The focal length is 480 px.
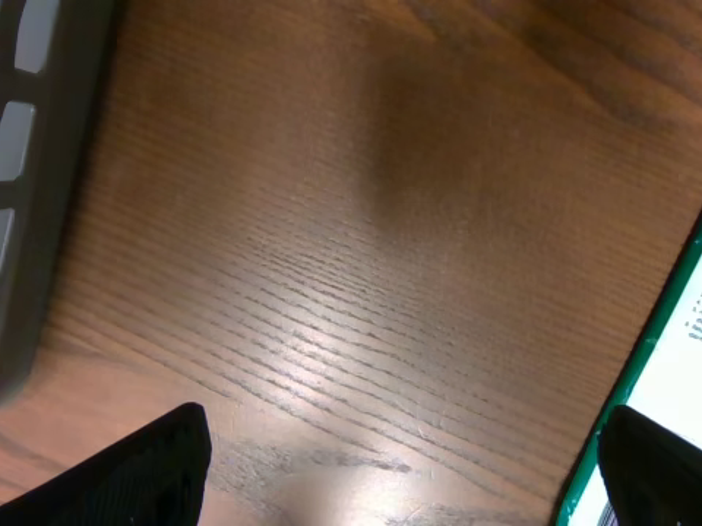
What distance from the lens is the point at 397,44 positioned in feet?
0.634

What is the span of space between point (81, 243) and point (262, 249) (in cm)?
8.3

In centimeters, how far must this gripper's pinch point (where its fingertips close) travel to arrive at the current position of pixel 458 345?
12.3

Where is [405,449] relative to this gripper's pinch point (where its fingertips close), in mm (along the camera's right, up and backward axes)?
(17, -54, -128)

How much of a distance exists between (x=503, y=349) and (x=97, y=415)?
0.196 metres

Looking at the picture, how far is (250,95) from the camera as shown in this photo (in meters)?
0.205

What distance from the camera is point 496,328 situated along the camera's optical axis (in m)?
0.208

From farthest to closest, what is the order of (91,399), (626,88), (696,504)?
(91,399)
(626,88)
(696,504)

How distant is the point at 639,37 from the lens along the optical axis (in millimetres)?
180

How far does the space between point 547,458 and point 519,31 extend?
19.0cm

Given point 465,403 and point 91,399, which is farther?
point 91,399

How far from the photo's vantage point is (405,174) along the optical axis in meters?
0.201

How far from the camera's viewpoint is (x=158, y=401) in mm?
235

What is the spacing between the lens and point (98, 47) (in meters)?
0.199

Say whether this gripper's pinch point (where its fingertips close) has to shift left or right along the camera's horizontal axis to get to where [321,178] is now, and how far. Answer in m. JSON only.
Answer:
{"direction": "left", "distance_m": 0.022}

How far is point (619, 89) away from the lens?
0.604ft

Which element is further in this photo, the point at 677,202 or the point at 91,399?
the point at 91,399

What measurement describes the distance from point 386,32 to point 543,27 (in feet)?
0.208

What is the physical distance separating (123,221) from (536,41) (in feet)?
0.632

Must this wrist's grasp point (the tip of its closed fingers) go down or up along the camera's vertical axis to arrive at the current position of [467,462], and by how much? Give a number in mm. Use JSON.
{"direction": "down", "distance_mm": 61}

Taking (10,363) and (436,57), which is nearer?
(436,57)

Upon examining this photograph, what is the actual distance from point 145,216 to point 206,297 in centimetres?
4.4

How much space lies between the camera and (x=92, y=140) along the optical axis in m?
0.217

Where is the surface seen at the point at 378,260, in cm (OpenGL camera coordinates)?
(1.2, 0.1, -20.9)

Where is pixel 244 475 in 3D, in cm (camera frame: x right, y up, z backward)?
(-5.1, -10.3, -23.6)

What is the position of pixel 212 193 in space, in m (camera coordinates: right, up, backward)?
(-0.059, 0.030, -0.214)

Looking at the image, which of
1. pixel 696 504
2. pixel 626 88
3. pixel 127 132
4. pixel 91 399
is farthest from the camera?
pixel 91 399
